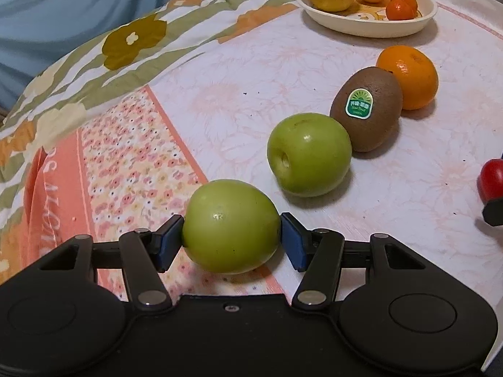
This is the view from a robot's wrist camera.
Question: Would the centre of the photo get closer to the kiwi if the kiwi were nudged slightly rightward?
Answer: no

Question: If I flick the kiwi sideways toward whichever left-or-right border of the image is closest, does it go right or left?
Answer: right

